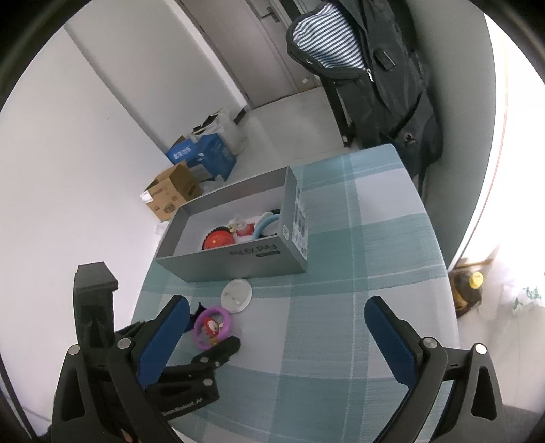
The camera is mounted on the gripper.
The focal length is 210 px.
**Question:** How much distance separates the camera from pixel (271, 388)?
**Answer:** Pixel (271, 388) appears at a camera distance of 14.9 cm.

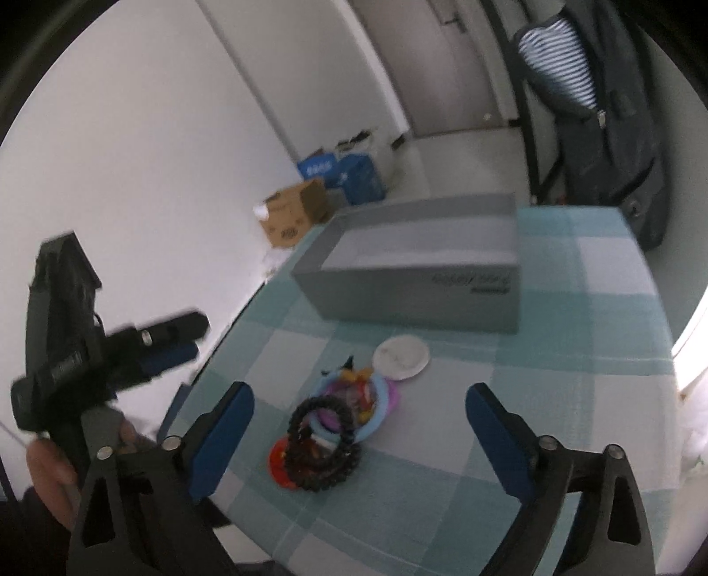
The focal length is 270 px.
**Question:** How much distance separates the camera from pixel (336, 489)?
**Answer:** Pixel (336, 489) appears at a camera distance of 14.6 cm.

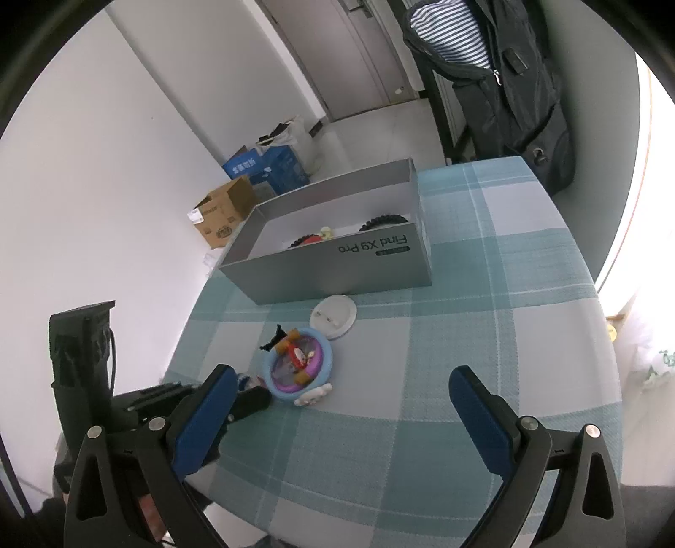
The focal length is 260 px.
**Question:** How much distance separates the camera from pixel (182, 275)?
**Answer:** Pixel (182, 275) appears at a camera distance of 97.6 cm.

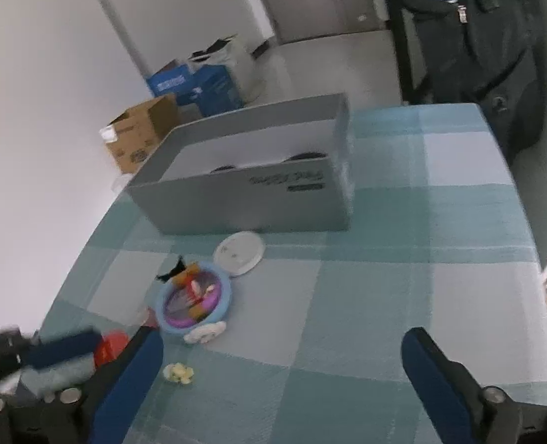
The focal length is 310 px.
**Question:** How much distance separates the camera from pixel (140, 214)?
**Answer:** Pixel (140, 214) appears at a camera distance of 33.1 cm.

